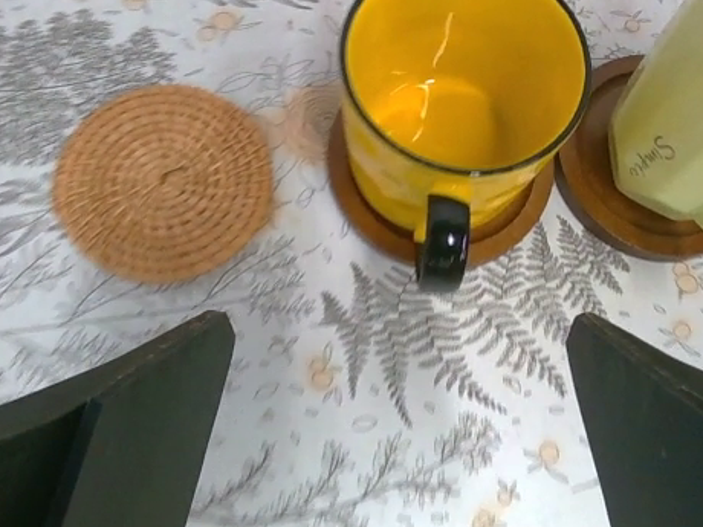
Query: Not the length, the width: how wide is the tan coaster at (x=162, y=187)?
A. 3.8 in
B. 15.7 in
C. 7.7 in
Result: A
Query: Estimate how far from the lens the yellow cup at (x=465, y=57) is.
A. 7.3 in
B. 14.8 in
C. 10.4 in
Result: C
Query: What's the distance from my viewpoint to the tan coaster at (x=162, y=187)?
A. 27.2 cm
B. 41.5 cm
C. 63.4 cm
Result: A
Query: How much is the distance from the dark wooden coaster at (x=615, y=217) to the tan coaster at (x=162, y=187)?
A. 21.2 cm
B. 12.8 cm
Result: A
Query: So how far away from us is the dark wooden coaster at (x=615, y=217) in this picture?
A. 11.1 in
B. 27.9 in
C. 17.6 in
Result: A
